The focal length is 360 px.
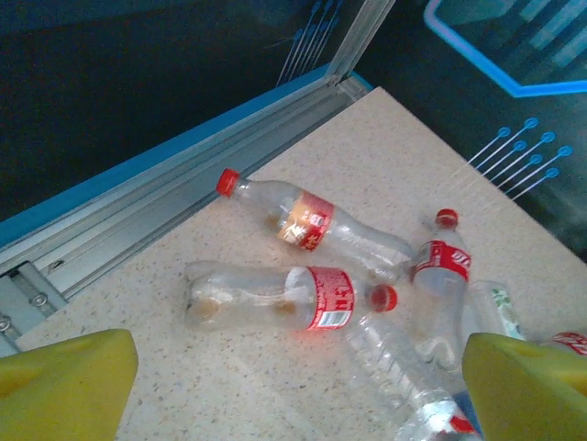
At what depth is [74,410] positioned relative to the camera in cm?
7.0

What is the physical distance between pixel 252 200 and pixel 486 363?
33.3cm

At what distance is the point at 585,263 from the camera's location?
0.68 meters

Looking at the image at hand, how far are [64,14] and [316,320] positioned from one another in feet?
1.00

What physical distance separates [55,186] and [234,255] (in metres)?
0.19

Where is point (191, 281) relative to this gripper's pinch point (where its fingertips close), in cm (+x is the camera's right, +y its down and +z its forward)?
(-8.8, 1.8, 21.0)

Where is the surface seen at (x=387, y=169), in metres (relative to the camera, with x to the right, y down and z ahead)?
(0.153, -0.082, 0.582)

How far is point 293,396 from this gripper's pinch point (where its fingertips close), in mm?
273

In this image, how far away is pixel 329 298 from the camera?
0.34 meters

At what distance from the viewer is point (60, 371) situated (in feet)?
0.22

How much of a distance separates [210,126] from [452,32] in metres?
0.45

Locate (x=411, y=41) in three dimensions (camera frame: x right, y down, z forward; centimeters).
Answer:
(21.6, -32.6, 65.0)

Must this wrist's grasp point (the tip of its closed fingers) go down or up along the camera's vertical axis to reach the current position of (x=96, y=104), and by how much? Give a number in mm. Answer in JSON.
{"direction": "up", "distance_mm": 136}

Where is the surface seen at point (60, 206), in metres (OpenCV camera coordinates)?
(-0.236, -0.014, 0.359)

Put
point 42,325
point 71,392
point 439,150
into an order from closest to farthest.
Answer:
point 71,392 < point 42,325 < point 439,150

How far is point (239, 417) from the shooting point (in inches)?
12.06

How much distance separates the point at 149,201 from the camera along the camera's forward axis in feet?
1.30

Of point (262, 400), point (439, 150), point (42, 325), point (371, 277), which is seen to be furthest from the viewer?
point (439, 150)

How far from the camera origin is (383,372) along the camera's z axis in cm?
38.2

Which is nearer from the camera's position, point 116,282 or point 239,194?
point 116,282

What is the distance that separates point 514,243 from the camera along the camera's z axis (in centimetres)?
61.8

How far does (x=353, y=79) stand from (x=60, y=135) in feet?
1.90

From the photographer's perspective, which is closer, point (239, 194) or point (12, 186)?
point (12, 186)

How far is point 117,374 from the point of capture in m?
0.09

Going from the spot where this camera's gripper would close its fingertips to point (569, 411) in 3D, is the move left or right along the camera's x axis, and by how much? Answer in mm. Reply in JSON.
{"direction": "right", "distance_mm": 44}

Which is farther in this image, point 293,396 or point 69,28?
point 293,396

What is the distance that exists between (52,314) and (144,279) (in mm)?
76
